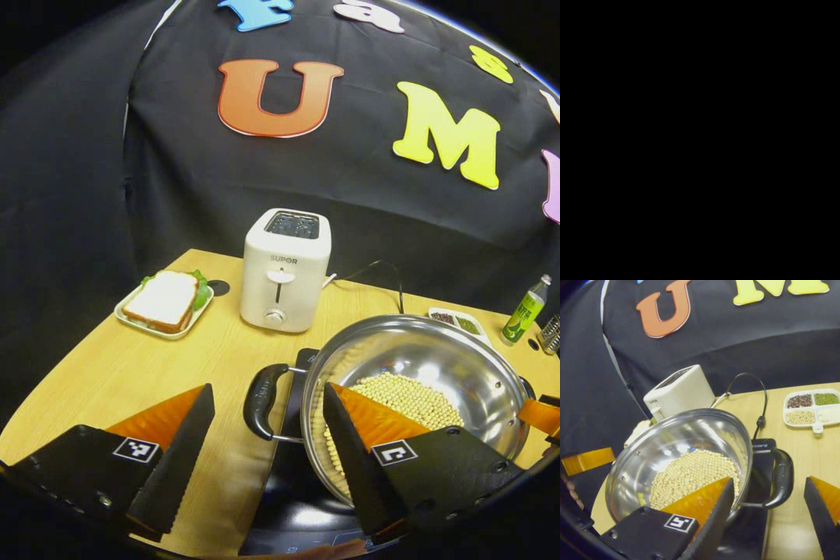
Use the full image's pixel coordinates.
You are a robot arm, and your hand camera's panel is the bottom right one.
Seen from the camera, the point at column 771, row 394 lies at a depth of 482 millimetres.
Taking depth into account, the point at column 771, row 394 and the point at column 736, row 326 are 332 millimetres apart.
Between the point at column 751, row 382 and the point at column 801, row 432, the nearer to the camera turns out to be the point at column 801, row 432.
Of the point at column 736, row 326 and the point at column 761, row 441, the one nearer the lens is the point at column 761, row 441.
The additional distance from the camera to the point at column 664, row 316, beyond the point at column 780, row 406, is 202 millimetres.
